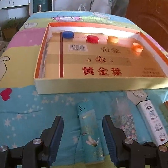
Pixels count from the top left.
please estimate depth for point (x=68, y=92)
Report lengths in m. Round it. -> 0.17 metres
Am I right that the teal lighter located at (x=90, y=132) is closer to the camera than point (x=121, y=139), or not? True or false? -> false
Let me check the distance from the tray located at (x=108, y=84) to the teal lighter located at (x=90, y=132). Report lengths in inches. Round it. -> 3 inches
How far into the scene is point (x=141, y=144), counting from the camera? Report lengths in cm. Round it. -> 13 centimetres
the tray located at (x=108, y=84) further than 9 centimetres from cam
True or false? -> true
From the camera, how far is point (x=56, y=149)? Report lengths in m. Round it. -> 0.08 metres
